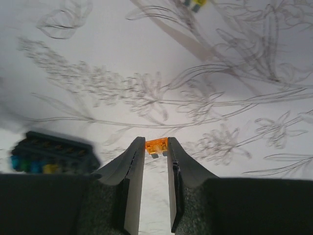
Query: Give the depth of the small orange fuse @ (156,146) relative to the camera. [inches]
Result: 5.8 inches.
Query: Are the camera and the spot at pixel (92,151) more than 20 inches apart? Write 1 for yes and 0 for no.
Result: 0
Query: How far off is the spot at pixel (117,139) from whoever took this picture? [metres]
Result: 0.226 metres.
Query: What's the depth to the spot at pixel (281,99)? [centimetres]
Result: 17.5 centimetres.
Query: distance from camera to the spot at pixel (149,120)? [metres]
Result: 0.209 metres.
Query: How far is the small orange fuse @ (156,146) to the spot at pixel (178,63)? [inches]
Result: 3.3 inches.
